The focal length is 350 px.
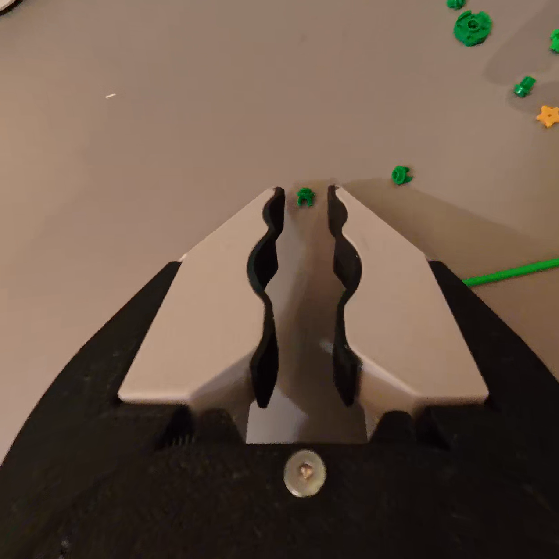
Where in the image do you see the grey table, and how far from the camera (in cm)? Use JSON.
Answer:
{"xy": [118, 175], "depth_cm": 17.2}

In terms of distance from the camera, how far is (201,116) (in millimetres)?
168

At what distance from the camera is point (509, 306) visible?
0.13 metres

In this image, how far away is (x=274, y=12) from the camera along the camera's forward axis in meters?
0.17

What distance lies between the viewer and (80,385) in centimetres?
7.2

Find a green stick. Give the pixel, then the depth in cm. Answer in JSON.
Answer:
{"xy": [537, 266], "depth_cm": 12.9}

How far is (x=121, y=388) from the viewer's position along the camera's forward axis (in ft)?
0.23

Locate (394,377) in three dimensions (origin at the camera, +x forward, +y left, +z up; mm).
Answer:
(68, -22, -18)

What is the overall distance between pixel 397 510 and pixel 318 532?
0.01 m

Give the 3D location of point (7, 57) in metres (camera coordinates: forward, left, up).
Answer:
(0.193, 0.148, 0.124)

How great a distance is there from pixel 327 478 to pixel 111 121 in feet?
0.61

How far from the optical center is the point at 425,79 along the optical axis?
0.15 metres

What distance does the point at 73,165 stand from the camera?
0.18 metres

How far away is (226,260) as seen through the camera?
0.10 metres
